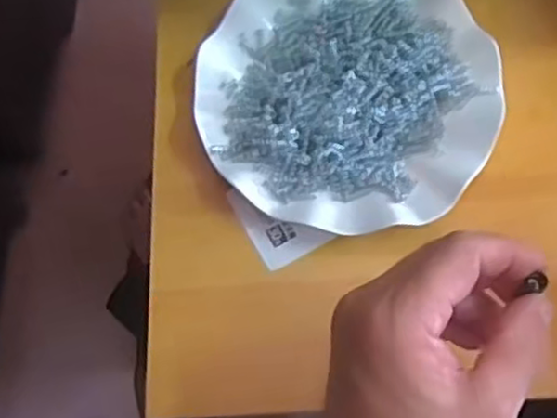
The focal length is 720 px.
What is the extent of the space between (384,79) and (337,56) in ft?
0.114

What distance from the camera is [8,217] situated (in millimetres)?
952

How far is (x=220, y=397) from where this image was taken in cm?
39.9

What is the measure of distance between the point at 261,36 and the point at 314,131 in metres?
0.083

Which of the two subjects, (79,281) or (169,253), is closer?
(169,253)

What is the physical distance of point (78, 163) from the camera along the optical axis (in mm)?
1058

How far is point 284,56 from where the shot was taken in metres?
0.459

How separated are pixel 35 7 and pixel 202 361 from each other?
2.586ft

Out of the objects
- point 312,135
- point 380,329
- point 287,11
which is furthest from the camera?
point 287,11

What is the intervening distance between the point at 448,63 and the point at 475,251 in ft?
0.632

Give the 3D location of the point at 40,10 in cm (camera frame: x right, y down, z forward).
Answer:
(-32.8, -27.3, 104.9)

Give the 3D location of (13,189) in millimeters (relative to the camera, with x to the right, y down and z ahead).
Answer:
(-342, -25, 968)

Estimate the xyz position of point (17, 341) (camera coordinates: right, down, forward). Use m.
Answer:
(-0.329, 0.168, 0.931)

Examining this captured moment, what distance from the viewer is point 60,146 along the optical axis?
41.18 inches

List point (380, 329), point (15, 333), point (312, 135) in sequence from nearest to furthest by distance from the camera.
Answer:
point (380, 329) → point (312, 135) → point (15, 333)

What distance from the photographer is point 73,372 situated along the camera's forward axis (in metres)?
0.990

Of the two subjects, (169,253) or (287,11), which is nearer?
(169,253)

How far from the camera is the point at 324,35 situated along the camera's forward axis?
0.460 metres

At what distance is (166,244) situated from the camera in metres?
0.434

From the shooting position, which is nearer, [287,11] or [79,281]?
[287,11]

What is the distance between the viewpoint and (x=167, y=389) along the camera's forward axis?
1.294 ft

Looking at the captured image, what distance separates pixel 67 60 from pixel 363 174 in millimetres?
771

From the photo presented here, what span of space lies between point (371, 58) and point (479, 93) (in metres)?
0.069
